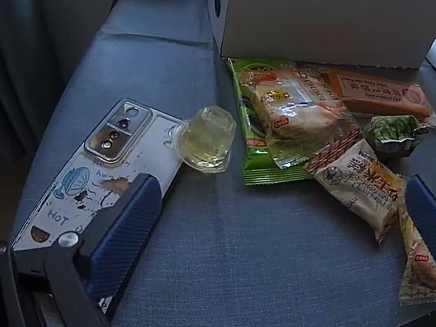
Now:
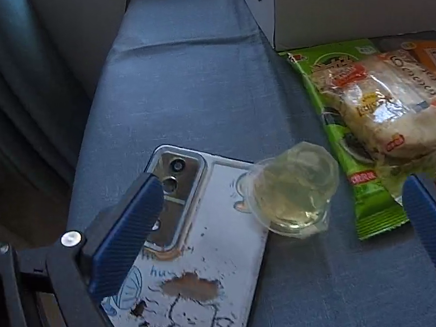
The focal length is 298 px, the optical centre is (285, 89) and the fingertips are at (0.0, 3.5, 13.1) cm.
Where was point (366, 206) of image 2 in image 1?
[252, 162]
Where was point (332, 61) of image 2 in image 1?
[258, 68]
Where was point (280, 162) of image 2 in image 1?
[197, 116]
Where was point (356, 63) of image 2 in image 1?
[271, 71]
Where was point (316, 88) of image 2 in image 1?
[239, 82]
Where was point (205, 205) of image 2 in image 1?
[144, 139]
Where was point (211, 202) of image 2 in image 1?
[149, 138]
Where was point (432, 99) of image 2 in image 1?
[319, 102]
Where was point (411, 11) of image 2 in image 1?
[334, 46]
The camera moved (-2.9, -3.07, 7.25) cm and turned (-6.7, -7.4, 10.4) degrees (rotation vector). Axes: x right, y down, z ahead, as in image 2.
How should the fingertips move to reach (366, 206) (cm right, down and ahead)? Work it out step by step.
Match in image 1: (252, 162)
Lens distortion: too large to triangulate
Depth ≈ 13.6 cm
Right of the camera ≈ 4.0 cm
Down from the camera ≈ 5.8 cm
From the fingertips = (right, down, depth) - fingertips = (4.0, 5.8, 13.6) - (0.0, 3.5, 13.1) = (4.0, 2.3, 0.5) cm
Between the fingers? no
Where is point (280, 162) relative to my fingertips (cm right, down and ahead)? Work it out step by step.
Match in image 1: (197, 116)
Lens distortion: small
Corrected for the turn = (197, 116) rotated by (6.7, 7.4, -10.4) degrees = (241, 92)
Shift in y = 92 - 162 = -70 px
Pixels from centre = 92 - 89 = 3 px
Depth = (focal length × move down - pixels from centre × move ahead) / shift = (298 × (-3.07) - 3 × 7.25) / (-70) = (-914.86 - 21.75) / (-70) = -936.61 / (-70) = 13.4 cm
Right of the camera = (x - centre x) × depth / focal length = (280 - 285) × 13.4 / 298 = -0.2 cm
Down from the camera = (y - centre y) × depth / focal length = (162 - 89) × 13.4 / 298 = 3.3 cm
From the fingertips = (right, down, depth) - fingertips = (-0.2, 3.3, 13.4) - (0.0, 3.5, 13.1) = (-0.2, -0.2, 0.3) cm
Between the fingers? yes
